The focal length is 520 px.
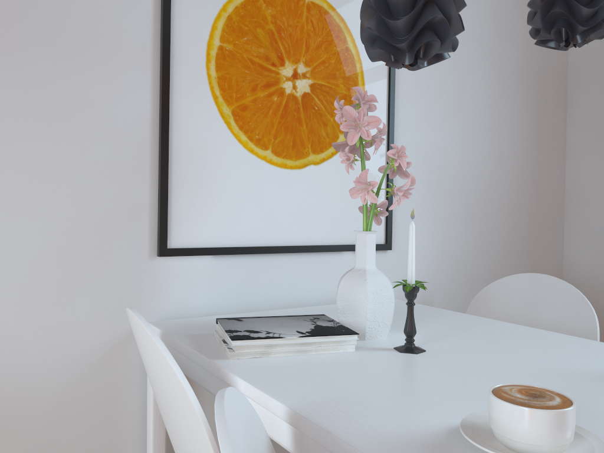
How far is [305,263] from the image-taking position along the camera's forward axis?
1.59m

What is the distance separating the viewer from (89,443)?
4.16 ft

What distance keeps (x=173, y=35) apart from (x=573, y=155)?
5.98ft

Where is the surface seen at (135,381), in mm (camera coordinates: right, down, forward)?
(-382, 407, 1324)

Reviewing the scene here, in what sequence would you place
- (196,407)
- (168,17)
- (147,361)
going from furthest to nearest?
(168,17) > (147,361) > (196,407)

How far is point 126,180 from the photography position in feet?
4.27

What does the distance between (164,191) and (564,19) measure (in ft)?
3.24

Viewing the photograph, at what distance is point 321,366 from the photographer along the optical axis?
0.95 meters

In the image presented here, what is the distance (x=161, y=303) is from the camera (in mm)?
1356

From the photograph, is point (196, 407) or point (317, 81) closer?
point (196, 407)

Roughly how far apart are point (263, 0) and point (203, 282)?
0.81 m

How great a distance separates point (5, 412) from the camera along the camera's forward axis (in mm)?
1170

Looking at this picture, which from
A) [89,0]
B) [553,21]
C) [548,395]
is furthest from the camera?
[89,0]

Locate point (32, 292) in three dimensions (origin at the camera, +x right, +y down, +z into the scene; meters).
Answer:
(-0.58, 0.16, 1.19)

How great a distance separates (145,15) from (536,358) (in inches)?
47.0

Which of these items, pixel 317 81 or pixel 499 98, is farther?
pixel 499 98

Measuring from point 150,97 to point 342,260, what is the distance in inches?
30.1

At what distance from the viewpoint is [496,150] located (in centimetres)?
207

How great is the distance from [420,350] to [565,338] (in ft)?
1.31

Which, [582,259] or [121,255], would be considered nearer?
[121,255]

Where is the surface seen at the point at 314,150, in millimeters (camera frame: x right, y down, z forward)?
(84, -213, 1588)

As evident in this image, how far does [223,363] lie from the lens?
0.96 metres

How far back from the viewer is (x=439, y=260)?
6.25 ft
